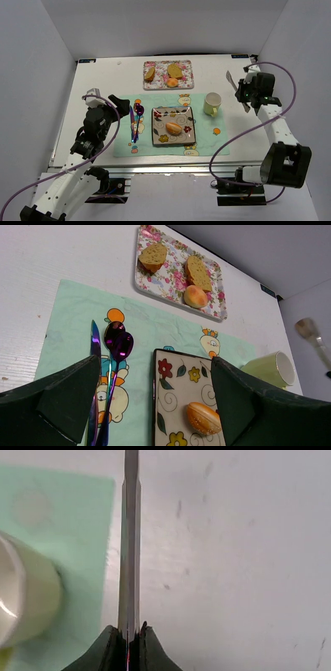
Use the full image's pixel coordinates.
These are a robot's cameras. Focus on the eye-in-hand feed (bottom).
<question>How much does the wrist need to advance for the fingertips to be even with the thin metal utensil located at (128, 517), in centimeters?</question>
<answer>16.7 centimeters</answer>
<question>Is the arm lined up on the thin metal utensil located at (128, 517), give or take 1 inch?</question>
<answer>No</answer>
